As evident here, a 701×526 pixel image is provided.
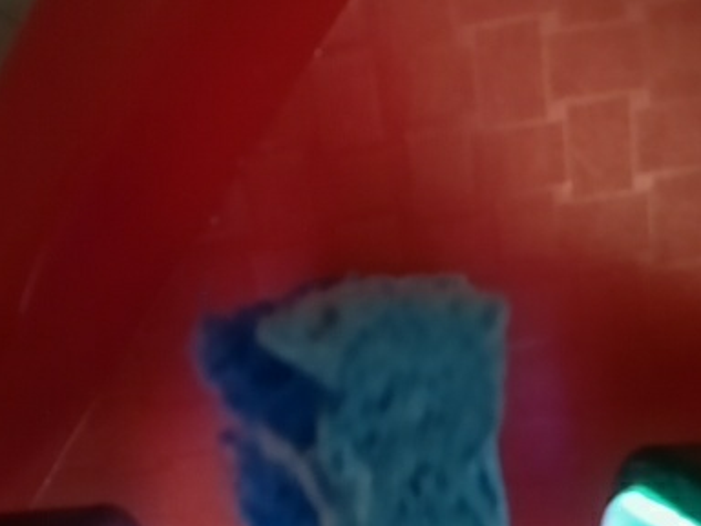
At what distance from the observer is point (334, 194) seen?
8.7 cm

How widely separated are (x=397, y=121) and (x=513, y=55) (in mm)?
18

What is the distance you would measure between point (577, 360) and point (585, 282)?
0.039 feet

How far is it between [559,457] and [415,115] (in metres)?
0.055

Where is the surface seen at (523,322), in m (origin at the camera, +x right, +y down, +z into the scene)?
(0.025, 0.008, 0.087)

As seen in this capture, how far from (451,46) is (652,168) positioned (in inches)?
1.30

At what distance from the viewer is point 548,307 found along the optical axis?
0.086 metres

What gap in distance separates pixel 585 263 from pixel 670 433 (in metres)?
0.030

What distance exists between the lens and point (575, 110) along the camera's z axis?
0.083 metres

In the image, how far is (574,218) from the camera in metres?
0.085

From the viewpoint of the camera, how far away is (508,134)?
8.4cm

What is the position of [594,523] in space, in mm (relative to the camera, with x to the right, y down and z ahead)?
(38, 40, 87)

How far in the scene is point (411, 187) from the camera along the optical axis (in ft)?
0.282

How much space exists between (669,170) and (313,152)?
50 mm

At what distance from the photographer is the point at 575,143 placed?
84 mm

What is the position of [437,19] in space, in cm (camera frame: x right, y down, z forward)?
(1.2, -3.3, 8.3)

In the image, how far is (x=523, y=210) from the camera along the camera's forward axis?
8.5 cm

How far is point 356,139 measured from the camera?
86 mm
